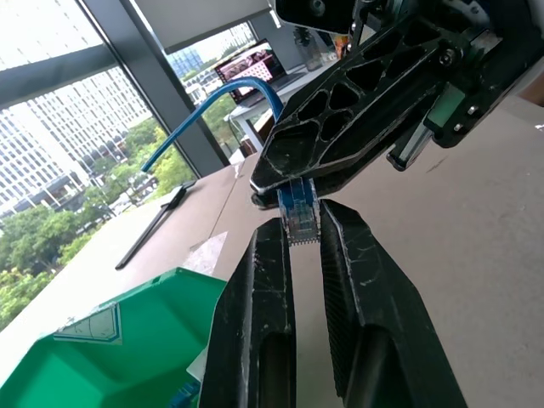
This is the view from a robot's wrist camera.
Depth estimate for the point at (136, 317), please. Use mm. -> About 245 mm from the camera.
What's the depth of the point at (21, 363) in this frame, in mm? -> I'd say 237 mm.
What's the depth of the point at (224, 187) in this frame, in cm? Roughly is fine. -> Close to 59 cm.
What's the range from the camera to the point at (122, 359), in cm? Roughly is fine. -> Estimated at 26 cm.
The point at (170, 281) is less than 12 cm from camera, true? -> No.
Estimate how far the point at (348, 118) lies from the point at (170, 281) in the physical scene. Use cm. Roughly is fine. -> Just about 18 cm.
